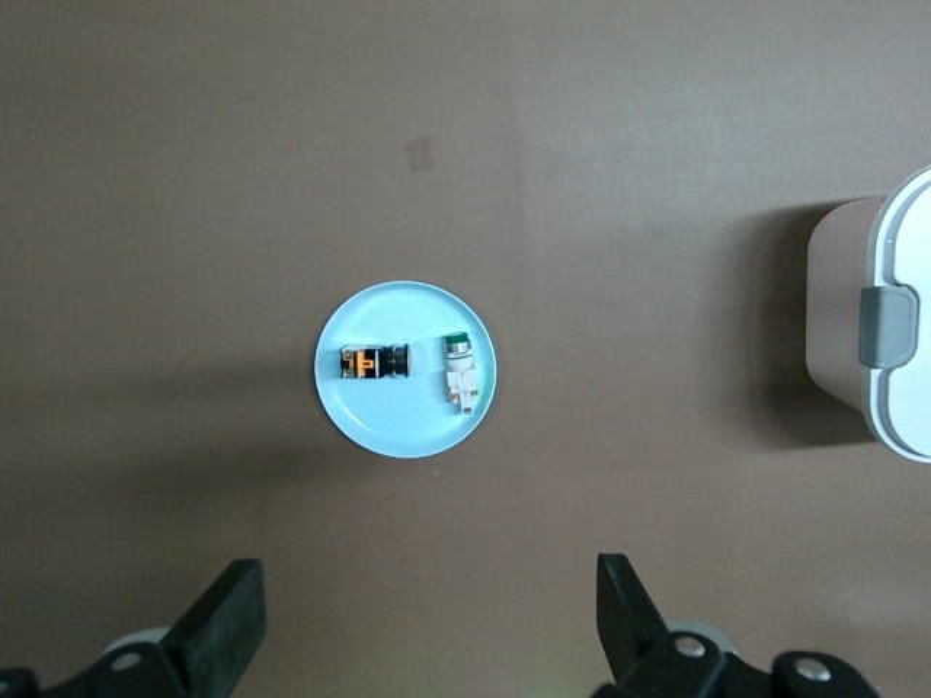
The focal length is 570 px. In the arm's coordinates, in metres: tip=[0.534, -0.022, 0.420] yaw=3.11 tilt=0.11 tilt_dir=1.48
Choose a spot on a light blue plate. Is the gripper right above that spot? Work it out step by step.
Light blue plate: at (402, 418)
Where the gripper would land: (462, 334)
Error right in the picture ≈ -0.066 m
Error up in the picture ≈ -0.091 m
Picture right, in the arm's axes = (cos(yaw), sin(yaw)) = (cos(3.11), sin(3.11)) = (-1.000, 0.032)
Picture up, in the arm's axes = (-sin(yaw), cos(yaw)) = (-0.032, -1.000)
Move = error right × picture right + error up × picture up = -0.066 × (-1.000, 0.032) + (-0.091) × (-0.032, -1.000) = (0.069, 0.089) m
Goal = tip + move = (0.534, -0.022) + (0.069, 0.089) = (0.603, 0.067) m
Length of the move = √(0.069² + 0.089²) = 0.113 m
Lined up (within 0.02 m)? 0.113 ≥ 0.02, so no
